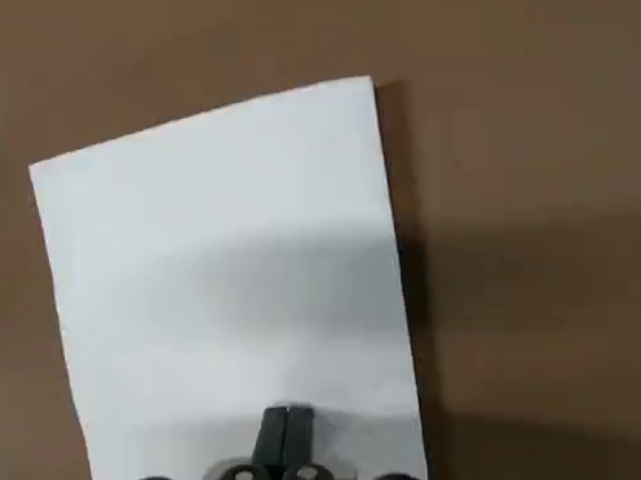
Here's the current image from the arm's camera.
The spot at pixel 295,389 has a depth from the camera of 6.1 inches.
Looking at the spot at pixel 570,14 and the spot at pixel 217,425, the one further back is the spot at pixel 217,425.
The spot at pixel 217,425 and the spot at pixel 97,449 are 2.2 inches apart.
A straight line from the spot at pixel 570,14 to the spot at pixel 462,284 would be 2.9 inches long.
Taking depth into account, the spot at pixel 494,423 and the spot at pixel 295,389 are 2.3 inches apart.
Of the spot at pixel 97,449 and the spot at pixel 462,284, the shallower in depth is the spot at pixel 462,284.
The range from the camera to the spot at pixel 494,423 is 5.5 inches.
